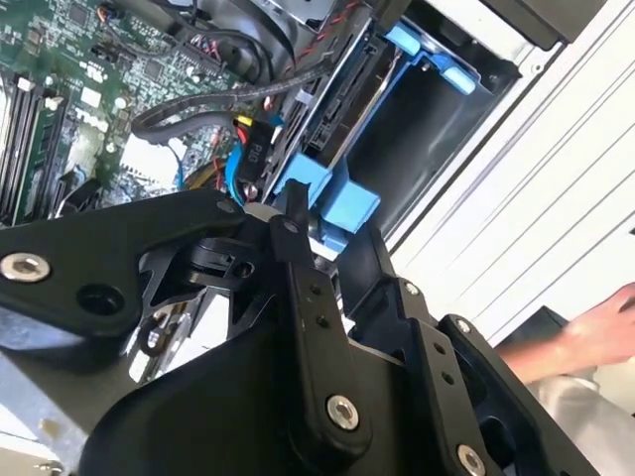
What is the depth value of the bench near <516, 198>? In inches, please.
14.9 in
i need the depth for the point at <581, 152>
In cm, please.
35.4 cm
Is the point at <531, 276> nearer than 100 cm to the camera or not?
Yes
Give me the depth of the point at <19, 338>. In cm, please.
6.1 cm
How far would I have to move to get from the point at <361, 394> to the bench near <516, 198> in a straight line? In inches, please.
14.4 in
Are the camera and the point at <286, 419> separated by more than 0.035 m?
Yes
